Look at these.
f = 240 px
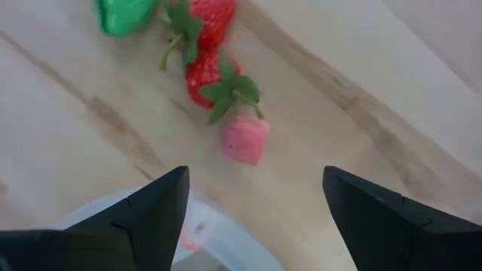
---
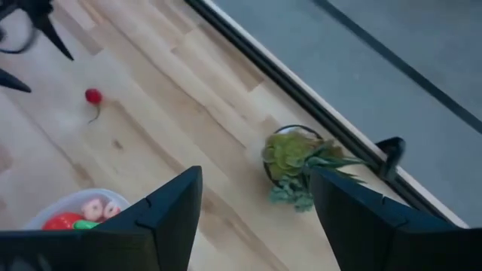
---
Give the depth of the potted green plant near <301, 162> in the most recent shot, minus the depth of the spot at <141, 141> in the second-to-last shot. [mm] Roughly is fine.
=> 168 mm
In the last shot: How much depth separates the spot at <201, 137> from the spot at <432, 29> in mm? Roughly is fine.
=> 1316 mm
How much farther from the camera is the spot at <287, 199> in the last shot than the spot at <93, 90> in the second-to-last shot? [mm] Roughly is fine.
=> 208 mm
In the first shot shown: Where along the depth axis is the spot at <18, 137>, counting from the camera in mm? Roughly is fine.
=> 183 mm
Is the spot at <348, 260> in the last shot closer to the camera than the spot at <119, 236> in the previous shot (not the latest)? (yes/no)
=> no
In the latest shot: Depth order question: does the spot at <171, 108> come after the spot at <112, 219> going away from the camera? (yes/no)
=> yes
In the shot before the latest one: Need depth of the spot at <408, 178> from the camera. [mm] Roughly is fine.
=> 153 mm
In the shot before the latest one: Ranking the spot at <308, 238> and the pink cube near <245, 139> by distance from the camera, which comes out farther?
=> the spot at <308, 238>
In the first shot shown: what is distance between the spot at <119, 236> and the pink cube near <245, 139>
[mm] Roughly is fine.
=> 92 mm
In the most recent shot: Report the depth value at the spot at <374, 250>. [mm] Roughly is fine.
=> 67 mm
